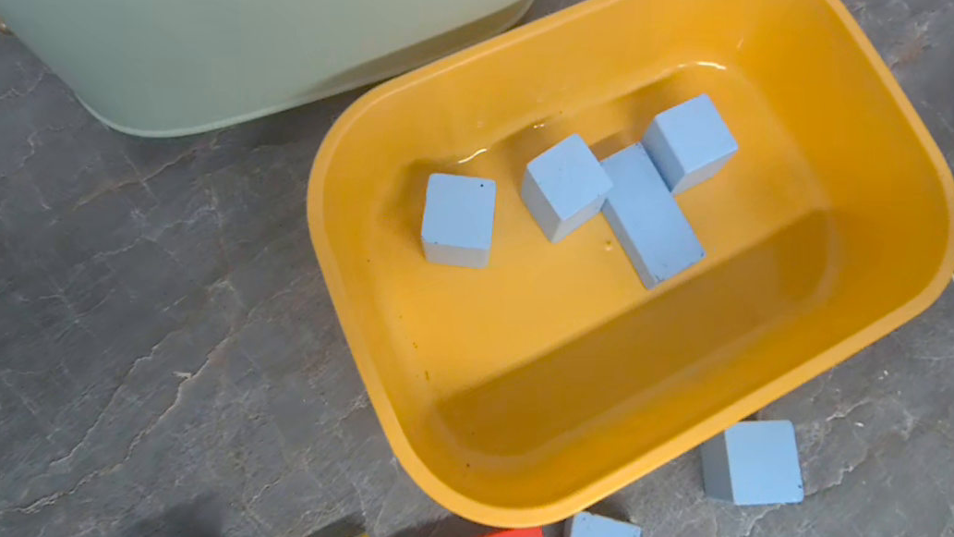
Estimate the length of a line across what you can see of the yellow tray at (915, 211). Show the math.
Physical span ~ 16.4 cm
Edges: (528, 25), (729, 426)
Span in pixels = sqrt((729 - 528)**2 + (426 - 25)**2) = 449 px
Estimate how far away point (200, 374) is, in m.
0.272
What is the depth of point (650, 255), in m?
0.283
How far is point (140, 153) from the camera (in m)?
0.297
